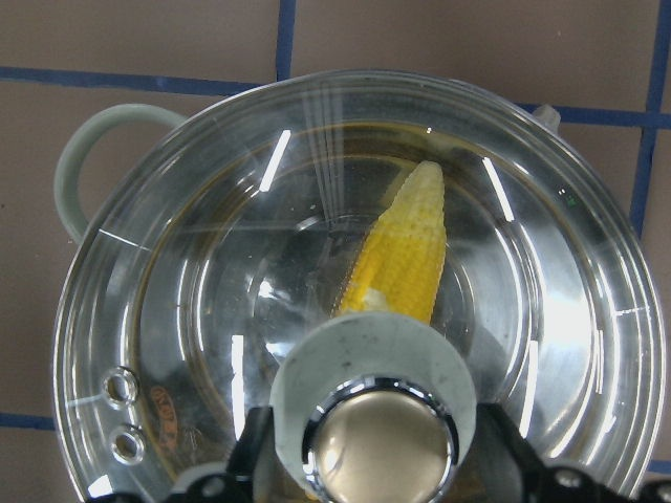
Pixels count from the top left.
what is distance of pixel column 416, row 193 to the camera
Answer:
Its depth is about 9.3 inches.
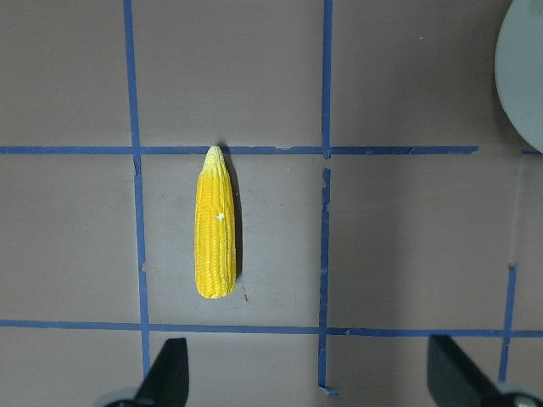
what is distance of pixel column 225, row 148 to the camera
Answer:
Its depth is about 19.3 inches.
